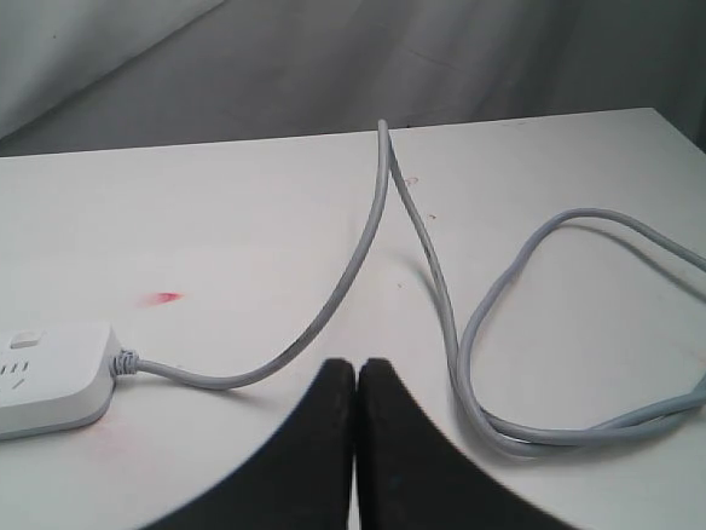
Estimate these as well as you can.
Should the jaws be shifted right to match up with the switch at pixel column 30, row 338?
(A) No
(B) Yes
A
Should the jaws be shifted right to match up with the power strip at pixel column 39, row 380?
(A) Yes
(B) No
B
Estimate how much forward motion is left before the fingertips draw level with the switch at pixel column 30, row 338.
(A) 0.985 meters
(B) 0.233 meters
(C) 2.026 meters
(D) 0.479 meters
B
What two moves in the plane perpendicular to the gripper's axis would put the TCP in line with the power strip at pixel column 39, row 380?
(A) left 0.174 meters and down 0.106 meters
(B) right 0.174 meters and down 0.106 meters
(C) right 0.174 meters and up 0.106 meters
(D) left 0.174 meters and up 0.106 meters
A
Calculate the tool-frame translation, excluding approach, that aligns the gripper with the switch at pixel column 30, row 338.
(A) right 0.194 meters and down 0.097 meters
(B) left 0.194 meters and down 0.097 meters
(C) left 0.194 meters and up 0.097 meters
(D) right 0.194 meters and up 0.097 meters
B
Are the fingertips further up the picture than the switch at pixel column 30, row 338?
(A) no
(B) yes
A
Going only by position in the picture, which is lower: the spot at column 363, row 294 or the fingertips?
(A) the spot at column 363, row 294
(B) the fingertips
B
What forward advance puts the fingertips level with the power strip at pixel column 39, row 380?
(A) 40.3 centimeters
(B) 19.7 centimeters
B
